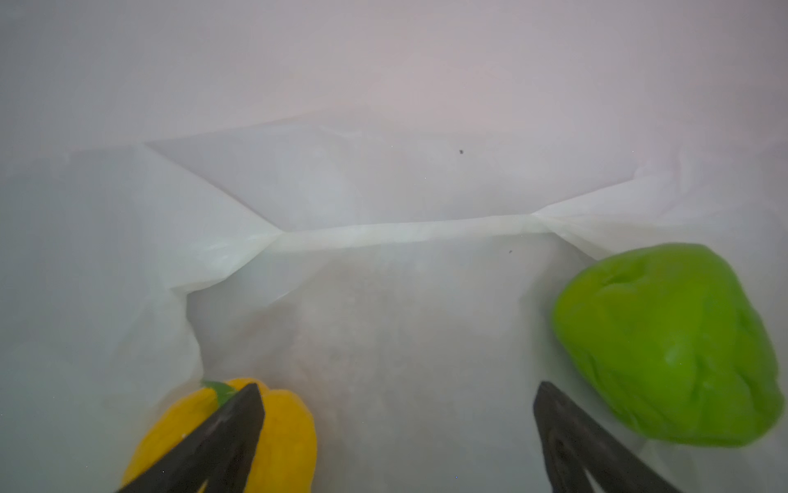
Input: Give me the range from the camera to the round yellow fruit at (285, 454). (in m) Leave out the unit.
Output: 0.111
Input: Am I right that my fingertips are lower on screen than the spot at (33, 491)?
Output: no
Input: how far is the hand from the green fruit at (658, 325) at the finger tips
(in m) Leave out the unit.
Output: 0.115
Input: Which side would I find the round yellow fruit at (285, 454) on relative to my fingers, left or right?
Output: left
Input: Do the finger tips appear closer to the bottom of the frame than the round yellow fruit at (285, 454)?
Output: no
